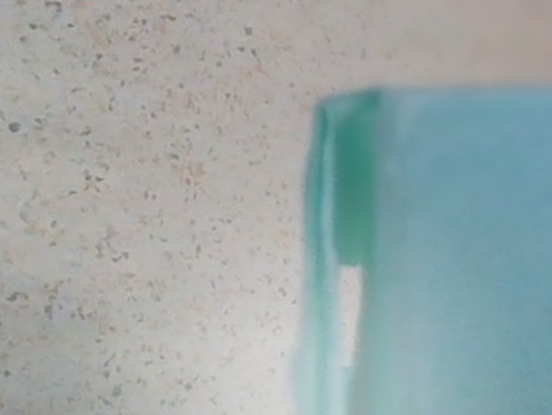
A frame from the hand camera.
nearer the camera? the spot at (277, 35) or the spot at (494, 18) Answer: the spot at (277, 35)
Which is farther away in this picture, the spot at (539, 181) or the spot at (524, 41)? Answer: the spot at (524, 41)
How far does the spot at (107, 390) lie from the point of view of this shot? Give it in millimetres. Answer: ~248 mm
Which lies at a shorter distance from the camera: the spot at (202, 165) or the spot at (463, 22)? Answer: the spot at (202, 165)
